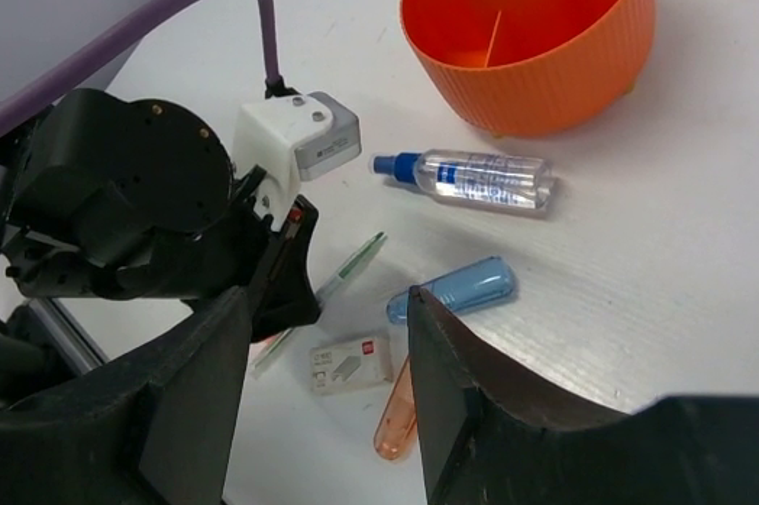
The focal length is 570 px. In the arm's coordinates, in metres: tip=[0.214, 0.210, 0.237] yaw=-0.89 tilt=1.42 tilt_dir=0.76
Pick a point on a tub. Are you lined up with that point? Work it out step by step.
Tub: pixel (532, 15)
Going straight down, the gripper lands at: (536, 436)
Offset right in the image ≈ 0.055 m
Offset up in the image ≈ 0.218 m
Image right, in the arm's axes = (cos(yaw), sin(yaw)) = (cos(-0.89), sin(-0.89)) = (0.629, -0.777)
Image up, in the arm's axes = (-sin(yaw), cos(yaw)) = (0.777, 0.629)
Move = offset right · image right + offset up · image up = 0.055 · (0.629, -0.777) + 0.218 · (0.777, 0.629) = (0.204, 0.094) m
Goal = tip + move = (0.214, 0.210) + (0.204, 0.094) = (0.418, 0.304) m
Distance to move = √(0.204² + 0.094²) = 0.225 m
Lined up (within 0.02 m)? 0.225 ≥ 0.02, so no
